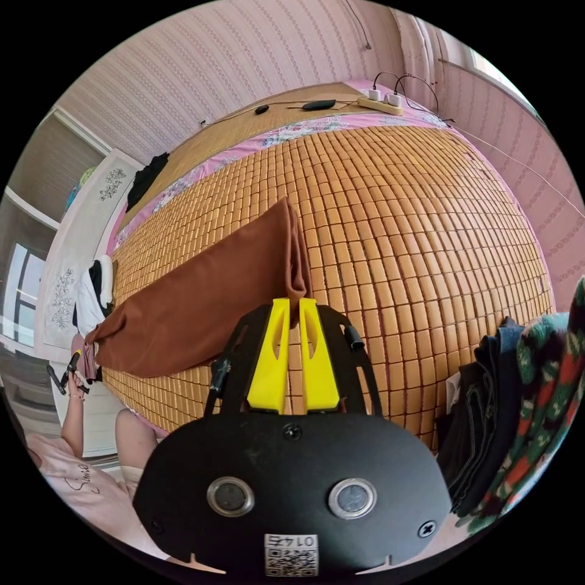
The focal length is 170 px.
Figure out whether the surface at (178, 348) or the surface at (148, 273) is nearer the camera.
The closer one is the surface at (178, 348).
What distance is the surface at (329, 213) from the camera at?
That's 11.8 inches.
camera to the surface at (248, 156) longer than camera to the surface at (344, 194)? Reply YES or NO.
YES
